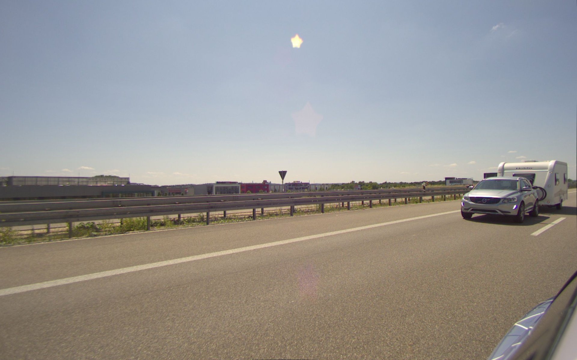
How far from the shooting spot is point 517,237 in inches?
297

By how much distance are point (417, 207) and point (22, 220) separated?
15957mm

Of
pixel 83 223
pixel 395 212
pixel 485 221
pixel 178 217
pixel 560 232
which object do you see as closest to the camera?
pixel 560 232

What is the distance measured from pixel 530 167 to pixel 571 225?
21.9 feet

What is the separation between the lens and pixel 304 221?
415 inches

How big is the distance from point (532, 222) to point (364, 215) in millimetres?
5639

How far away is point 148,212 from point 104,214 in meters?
1.15

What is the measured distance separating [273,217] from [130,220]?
4.92 metres

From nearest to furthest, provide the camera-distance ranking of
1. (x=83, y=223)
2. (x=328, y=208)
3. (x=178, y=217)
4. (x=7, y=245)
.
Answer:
(x=7, y=245) → (x=83, y=223) → (x=178, y=217) → (x=328, y=208)

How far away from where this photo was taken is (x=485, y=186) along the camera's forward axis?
1305cm

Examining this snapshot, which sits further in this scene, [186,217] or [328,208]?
[328,208]

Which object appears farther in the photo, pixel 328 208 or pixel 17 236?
pixel 328 208

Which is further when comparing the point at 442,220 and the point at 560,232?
the point at 442,220

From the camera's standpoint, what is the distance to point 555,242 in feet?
22.8

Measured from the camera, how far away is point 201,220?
11.8m

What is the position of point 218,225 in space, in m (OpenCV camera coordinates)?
(-2.14, 1.52, 9.57)

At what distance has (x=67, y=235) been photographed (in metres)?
8.65

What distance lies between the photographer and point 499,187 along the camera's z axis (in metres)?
12.7

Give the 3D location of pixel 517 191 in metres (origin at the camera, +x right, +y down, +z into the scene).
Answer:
(8.39, 0.51, 10.74)

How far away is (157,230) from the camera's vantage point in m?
8.76

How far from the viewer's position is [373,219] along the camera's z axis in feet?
36.4

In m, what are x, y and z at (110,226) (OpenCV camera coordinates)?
(-5.44, 1.50, 9.31)

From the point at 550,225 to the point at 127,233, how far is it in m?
13.0
